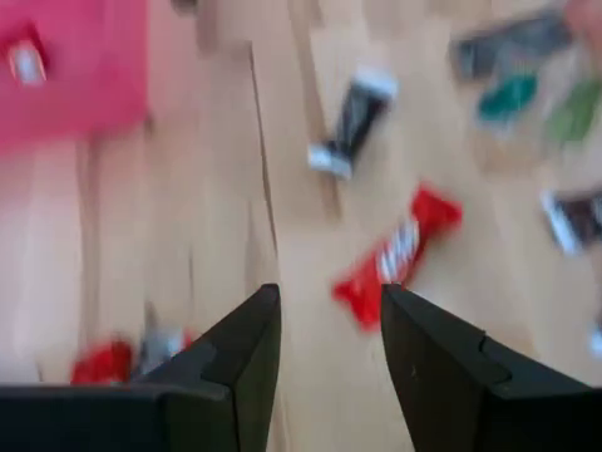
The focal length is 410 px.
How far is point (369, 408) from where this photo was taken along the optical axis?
0.215 m

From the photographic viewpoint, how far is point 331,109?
0.922ft

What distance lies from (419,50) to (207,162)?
169mm

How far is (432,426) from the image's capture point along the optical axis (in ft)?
0.249

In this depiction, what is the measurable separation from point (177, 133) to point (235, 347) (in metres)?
0.250

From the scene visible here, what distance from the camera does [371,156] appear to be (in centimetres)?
26.5

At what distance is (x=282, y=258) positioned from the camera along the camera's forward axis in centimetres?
25.0

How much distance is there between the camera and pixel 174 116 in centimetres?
29.6

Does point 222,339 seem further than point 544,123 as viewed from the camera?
No

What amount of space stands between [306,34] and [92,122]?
16.9 centimetres

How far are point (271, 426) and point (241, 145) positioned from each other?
6.99 inches

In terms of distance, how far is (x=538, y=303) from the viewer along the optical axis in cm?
22.3

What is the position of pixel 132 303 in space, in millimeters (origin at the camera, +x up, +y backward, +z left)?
(-48, -251, 106)

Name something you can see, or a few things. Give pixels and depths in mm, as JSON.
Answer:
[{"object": "red bar", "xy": [399, 251], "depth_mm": 220}]

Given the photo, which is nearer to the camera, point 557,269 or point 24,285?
point 557,269

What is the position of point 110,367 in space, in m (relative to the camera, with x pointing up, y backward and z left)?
(-0.078, -0.222, 0.105)

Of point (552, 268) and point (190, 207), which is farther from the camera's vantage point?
point (190, 207)

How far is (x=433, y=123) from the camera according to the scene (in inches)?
10.53
